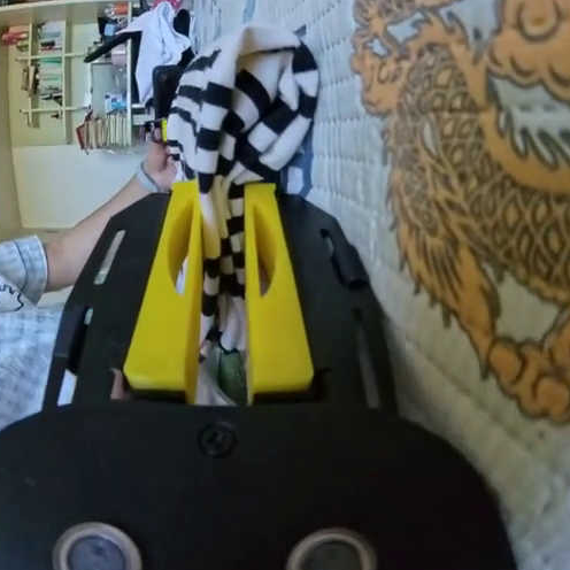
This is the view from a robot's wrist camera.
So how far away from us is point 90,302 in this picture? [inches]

Point 90,302 appears at a camera distance of 2.8 inches.

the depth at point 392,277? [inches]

From where the picture was taken, point 392,277 is about 3.3 inches away.

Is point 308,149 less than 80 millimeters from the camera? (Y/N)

N

